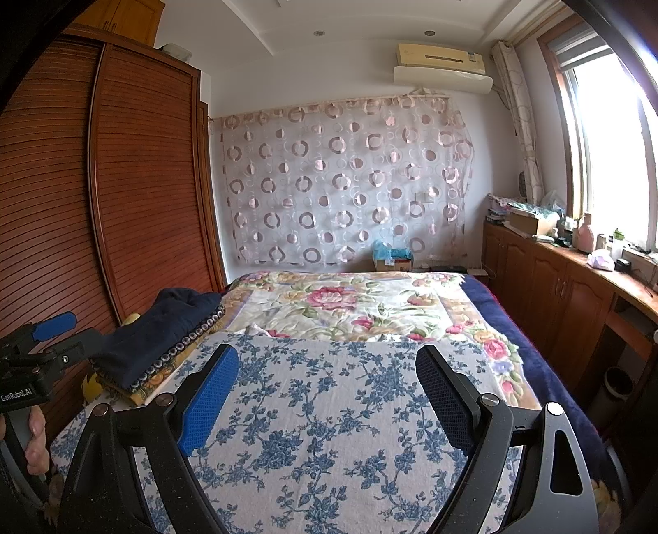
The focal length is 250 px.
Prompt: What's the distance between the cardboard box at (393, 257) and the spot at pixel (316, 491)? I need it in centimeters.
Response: Somewhere around 183.1 cm.

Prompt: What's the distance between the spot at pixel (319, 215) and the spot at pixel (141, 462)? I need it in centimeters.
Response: Somewhere around 202.1 cm.

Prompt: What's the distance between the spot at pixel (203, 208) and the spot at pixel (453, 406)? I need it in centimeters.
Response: Somewhere around 145.2 cm.

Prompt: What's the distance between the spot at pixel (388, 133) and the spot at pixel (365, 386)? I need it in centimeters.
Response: Somewhere around 195.3 cm.

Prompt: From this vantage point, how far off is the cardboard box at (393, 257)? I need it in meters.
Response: Somewhere near 1.910 m.

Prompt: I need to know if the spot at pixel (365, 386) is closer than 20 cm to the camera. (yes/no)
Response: no

